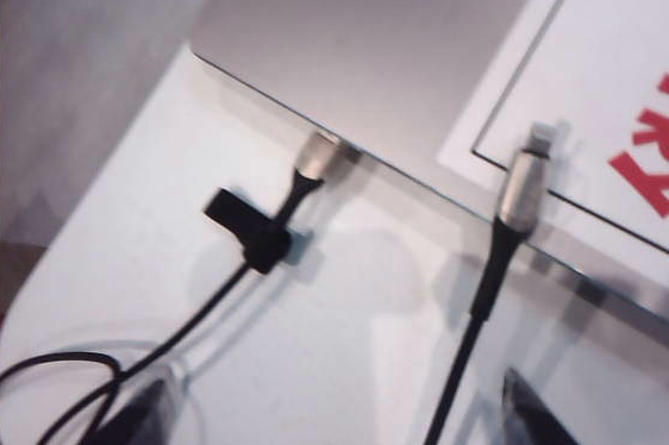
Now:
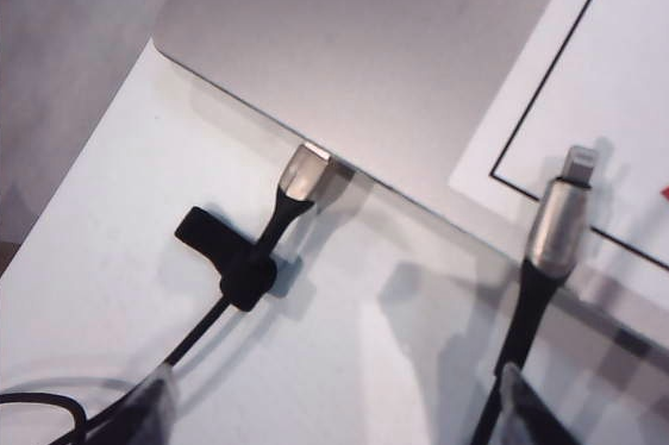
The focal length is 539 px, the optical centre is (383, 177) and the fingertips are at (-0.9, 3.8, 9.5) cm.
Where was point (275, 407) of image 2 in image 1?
[287, 359]
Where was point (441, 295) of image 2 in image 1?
[431, 260]
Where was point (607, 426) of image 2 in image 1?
[568, 363]
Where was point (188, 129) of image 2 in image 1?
[217, 122]
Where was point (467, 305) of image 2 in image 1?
[454, 268]
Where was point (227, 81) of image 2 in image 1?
[253, 79]
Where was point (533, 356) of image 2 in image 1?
[506, 305]
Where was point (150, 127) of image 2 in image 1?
[183, 122]
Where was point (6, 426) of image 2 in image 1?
[48, 385]
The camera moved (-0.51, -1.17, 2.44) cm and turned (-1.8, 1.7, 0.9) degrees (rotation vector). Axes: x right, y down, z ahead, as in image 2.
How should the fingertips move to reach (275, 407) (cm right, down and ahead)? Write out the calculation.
In image 1: (287, 359)
Lens distortion: small
Without the rotation = (287, 359) rotated by (1.8, -1.7, -0.9) degrees = (274, 343)
Shift in y = 343 - 407 = -64 px
Pixels from centre = 343 - 177 = 166 px
Depth = (focal length * move down - pixels from centre * move ahead) / shift = (539 * (-1.17) - 166 * 2.44) / (-64) = (-630.63 - 405.04) / (-64) = -1035.67 / (-64) = 16.2 cm
Right of the camera = (x - centre x) * depth / focal length = (275 - 383) * 16.2 / 539 = -3.2 cm
Down from the camera = (y - centre y) * depth / focal length = (407 - 177) * 16.2 / 539 = 6.9 cm
Offset = (right, down, depth) - fingertips = (-3.2, 6.9, 16.2) - (-0.9, 3.8, 9.5) = (-2.3, 3.1, 6.7) cm
Between the fingers? no
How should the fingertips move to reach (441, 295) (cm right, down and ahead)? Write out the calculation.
In image 1: (431, 260)
Lens distortion: small
Without the rotation = (431, 260) rotated by (1.8, -1.7, -0.9) degrees = (416, 242)
Shift in y = 242 - 295 = -53 px
Pixels from centre = 242 - 177 = 65 px
Depth = (focal length * move down - pixels from centre * move ahead) / shift = (539 * (-1.17) - 65 * 2.44) / (-53) = (-630.63 - 158.6) / (-53) = -789.23 / (-53) = 14.9 cm
Right of the camera = (x - centre x) * depth / focal length = (441 - 383) * 14.9 / 539 = 1.6 cm
Down from the camera = (y - centre y) * depth / focal length = (295 - 177) * 14.9 / 539 = 3.3 cm
Offset = (right, down, depth) - fingertips = (1.6, 3.3, 14.9) - (-0.9, 3.8, 9.5) = (2.5, -0.5, 5.4) cm
Between the fingers? no
